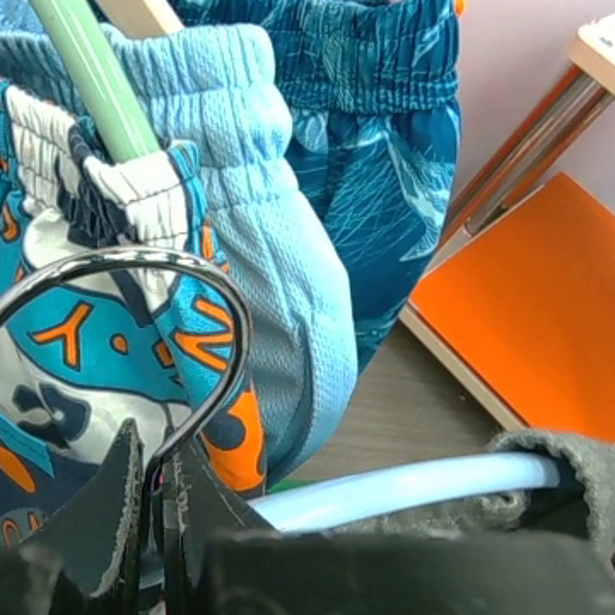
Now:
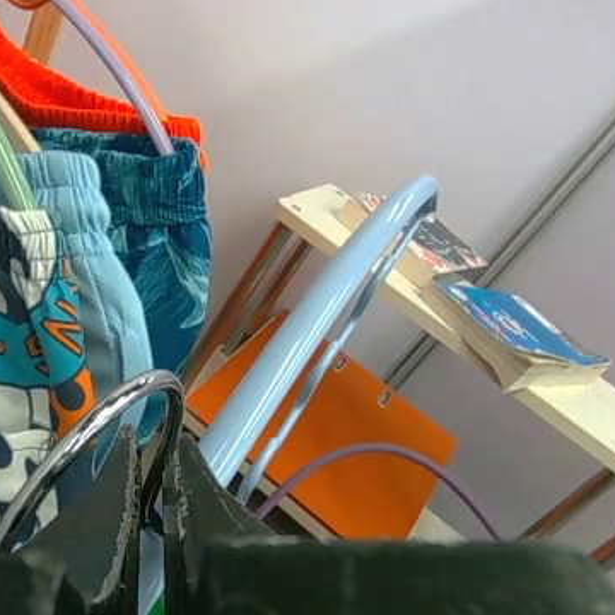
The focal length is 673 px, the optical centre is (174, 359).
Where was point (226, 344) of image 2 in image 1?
[473, 217]
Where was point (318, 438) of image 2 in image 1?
[582, 352]
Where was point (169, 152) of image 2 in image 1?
out of view
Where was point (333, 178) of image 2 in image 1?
out of view
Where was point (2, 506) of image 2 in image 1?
hidden
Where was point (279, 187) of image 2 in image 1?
out of view
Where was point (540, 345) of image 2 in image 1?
out of view
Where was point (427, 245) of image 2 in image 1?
out of view
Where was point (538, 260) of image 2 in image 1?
out of view
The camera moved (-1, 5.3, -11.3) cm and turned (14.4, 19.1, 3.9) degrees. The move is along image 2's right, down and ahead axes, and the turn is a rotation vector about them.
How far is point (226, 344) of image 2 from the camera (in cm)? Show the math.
Match in image 1: (473, 217)
Lens distortion: small
Without the rotation = (473, 217) rotated by (-14.4, -19.1, -3.9) degrees = (223, 383)
Disparity in y = 383 - 344 = 39 px
Pixels from centre = 383 - 359 = 24 px
Depth = (focal length × move down - pixels from centre × move ahead) / disparity = (673 × 5.3 - 24 × (-11.3)) / 39 = (3566.9 - (-271.2)) / 39 = 3838.1 / 39 = 98.4 cm
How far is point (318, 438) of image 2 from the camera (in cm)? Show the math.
Match in image 1: (582, 352)
Lens distortion: small
Without the rotation = (582, 352) rotated by (-14.4, -19.1, -3.9) degrees = (328, 497)
Disparity in y = 497 - 438 = 59 px
Pixels from centre = 497 - 359 = 138 px
Depth = (focal length × move down - pixels from centre × move ahead) / disparity = (673 × 5.3 - 138 × (-11.3)) / 59 = (3566.9 - (-1559.4)) / 59 = 5126.3 / 59 = 86.9 cm
